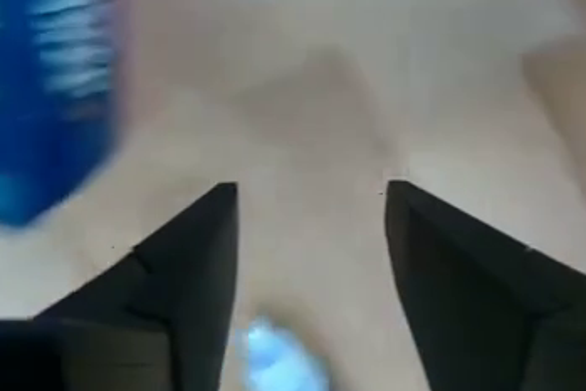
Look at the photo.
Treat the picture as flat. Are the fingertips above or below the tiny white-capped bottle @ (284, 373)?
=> In the picture, the fingertips are above the tiny white-capped bottle @ (284, 373).
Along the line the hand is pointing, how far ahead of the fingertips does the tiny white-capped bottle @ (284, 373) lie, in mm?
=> Close to 19mm.
